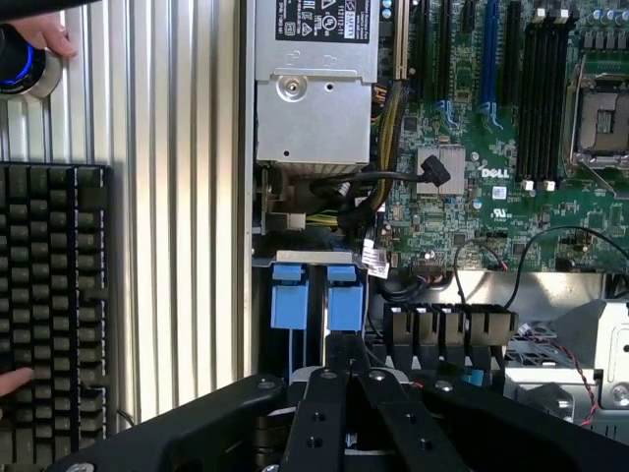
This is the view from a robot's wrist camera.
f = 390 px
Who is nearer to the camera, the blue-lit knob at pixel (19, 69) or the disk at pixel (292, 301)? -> the disk
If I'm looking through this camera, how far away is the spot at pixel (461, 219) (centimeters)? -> roughly 37.0cm
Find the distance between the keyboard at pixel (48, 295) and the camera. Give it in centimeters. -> roughly 35.7cm
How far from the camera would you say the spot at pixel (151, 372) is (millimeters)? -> roughly 401mm
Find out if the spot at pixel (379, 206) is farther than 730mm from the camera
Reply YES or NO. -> NO
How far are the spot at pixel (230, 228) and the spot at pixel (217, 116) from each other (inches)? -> roughly 4.3in
